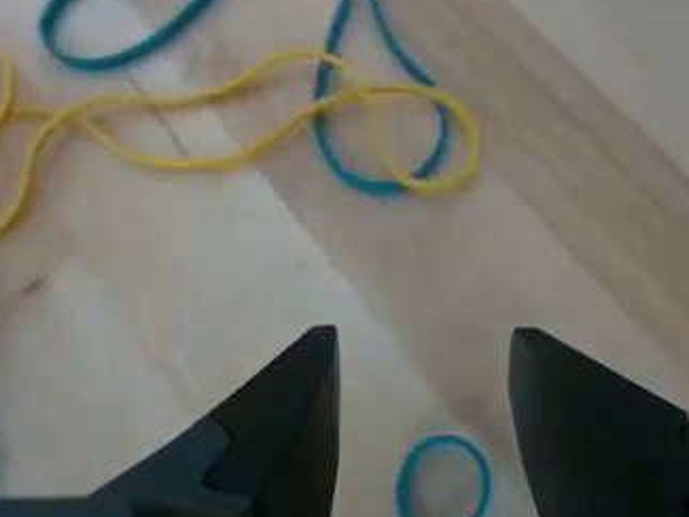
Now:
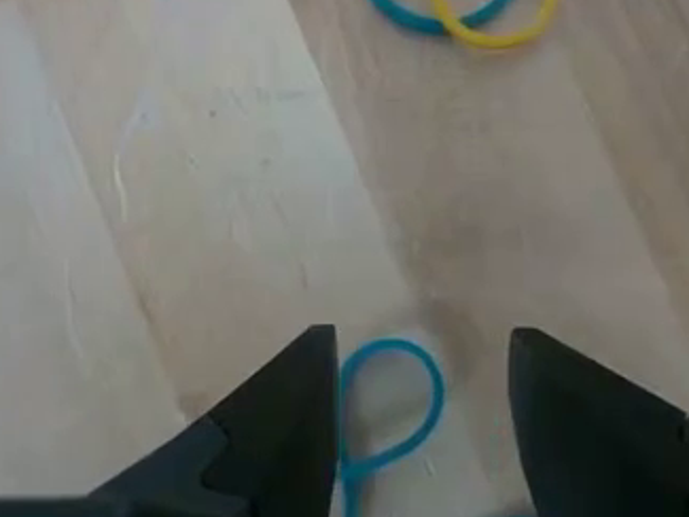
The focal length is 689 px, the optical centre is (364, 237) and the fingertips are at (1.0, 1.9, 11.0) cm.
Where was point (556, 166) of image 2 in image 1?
[520, 261]
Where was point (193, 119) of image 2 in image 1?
[229, 306]
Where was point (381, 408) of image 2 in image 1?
[443, 498]
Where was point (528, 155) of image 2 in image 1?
[496, 259]
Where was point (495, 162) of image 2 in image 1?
[472, 271]
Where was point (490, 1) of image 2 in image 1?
[430, 155]
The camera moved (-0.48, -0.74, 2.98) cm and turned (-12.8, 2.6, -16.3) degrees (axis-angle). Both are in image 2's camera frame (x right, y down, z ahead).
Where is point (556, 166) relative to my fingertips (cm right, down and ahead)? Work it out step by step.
Match in image 1: (520, 261)
Lens distortion: small
With the camera's turn undone = (520, 261) rotated by (12.8, -2.6, 16.3) degrees = (498, 147)
Parallax in x = 498 - 556 = -58 px
Pixels from centre = 498 - 364 = 134 px
Depth = (focal length · move right - pixels from centre · move ahead) / parallax = (689 · (-0.48) - 134 · 2.98) / (-58) = (-330.72 - 399.32) / (-58) = -730.04 / (-58) = 12.6 cm
Right of the camera = (x - centre x) · depth / focal length = (556 - 364) · 12.6 / 689 = 3.5 cm
Down from the camera = (y - centre y) · depth / focal length = (166 - 237) · 12.6 / 689 = -1.3 cm
Offset = (right, down, depth) - fingertips = (3.5, -1.3, 12.6) - (1.0, 1.9, 11.0) = (2.5, -3.2, 1.6) cm
Would closing now pinch that exact spot? no
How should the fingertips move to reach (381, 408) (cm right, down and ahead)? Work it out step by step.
Match in image 1: (443, 498)
Lens distortion: small
With the camera's turn undone = (443, 498) rotated by (12.8, -2.6, 16.3) degrees = (357, 341)
Parallax in y = 341 - 408 = -67 px
Pixels from centre = 341 - 237 = 104 px
Depth = (focal length · move down - pixels from centre · move ahead) / parallax = (689 · (-0.74) - 104 · 2.98) / (-67) = (-509.86 - 309.92) / (-67) = -819.78 / (-67) = 12.2 cm
Right of the camera = (x - centre x) · depth / focal length = (381 - 364) · 12.2 / 689 = 0.3 cm
Down from the camera = (y - centre y) · depth / focal length = (408 - 237) · 12.2 / 689 = 3.0 cm
Offset = (right, down, depth) - fingertips = (0.3, 3.0, 12.2) - (1.0, 1.9, 11.0) = (-0.7, 1.1, 1.2) cm
Would closing now pinch that exact spot? maybe
